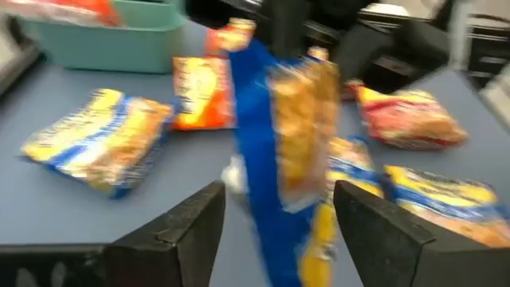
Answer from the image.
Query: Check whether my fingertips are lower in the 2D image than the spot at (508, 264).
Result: No.
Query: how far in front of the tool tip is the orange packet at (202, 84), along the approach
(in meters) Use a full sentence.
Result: Only counting the approach direction, the orange packet at (202, 84) is forward of the fingertip plane by 0.232 meters.
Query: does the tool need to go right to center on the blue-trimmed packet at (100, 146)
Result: No.
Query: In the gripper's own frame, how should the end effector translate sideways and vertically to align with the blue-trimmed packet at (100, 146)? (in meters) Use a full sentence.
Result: To center the blue-trimmed packet at (100, 146) on the tool axis, the gripper moves 0.169 meters left and 0.033 meters down.
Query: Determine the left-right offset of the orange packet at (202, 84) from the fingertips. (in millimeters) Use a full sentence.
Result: The left/right displacement of the orange packet at (202, 84) relative to the tool tip is 79 millimeters left.
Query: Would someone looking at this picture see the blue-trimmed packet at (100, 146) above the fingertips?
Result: Yes.
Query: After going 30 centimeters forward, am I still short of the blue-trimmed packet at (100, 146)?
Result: No.
